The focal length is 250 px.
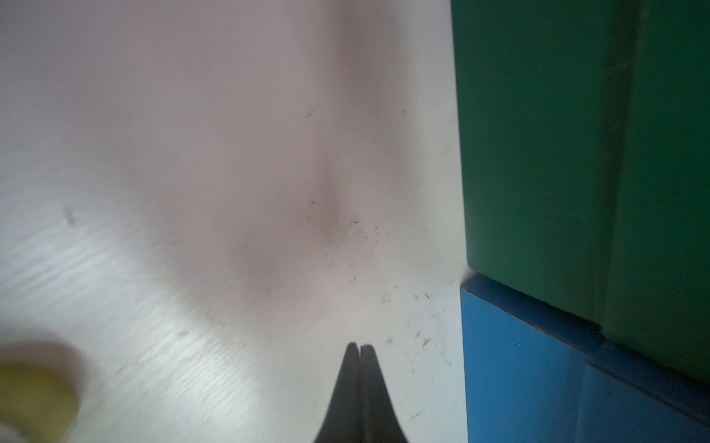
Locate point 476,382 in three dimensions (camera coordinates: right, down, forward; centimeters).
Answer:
(9.7, 12.4, 20.0)

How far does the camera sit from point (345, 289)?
0.14m

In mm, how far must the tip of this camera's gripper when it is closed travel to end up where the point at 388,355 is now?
80

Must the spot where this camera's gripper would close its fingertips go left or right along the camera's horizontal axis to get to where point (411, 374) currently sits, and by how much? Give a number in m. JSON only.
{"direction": "right", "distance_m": 0.039}

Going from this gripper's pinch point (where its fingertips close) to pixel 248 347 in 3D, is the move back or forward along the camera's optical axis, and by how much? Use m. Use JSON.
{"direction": "forward", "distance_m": 0.022}

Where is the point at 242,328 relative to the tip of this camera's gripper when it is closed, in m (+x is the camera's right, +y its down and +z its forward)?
(-0.053, -0.003, 0.020)

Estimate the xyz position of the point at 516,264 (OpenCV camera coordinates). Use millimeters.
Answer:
(99, 27, 153)

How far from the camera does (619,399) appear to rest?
0.367 ft

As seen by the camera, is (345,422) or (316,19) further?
(316,19)

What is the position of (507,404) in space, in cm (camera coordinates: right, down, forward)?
(10.7, 12.5, 17.7)

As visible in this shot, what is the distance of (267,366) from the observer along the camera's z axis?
0.12 metres

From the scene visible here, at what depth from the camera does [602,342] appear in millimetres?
123

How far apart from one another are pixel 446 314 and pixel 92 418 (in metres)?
0.19

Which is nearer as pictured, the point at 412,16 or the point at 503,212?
the point at 412,16

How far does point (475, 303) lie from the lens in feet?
0.59

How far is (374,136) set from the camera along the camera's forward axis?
0.428ft

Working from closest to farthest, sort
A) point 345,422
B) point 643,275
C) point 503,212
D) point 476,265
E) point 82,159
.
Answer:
point 345,422, point 82,159, point 643,275, point 503,212, point 476,265

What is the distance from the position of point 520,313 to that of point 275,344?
0.472ft

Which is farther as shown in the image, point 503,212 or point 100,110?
point 503,212

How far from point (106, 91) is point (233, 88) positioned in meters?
0.04

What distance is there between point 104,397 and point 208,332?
3.8 centimetres

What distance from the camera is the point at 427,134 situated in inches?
5.81

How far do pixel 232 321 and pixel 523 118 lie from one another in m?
0.17

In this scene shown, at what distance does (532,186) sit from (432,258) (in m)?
0.07

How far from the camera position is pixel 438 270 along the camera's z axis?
17.4cm

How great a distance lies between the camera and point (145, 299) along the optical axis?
0.312 feet

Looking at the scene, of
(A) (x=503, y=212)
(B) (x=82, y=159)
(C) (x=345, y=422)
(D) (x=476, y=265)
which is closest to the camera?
(C) (x=345, y=422)
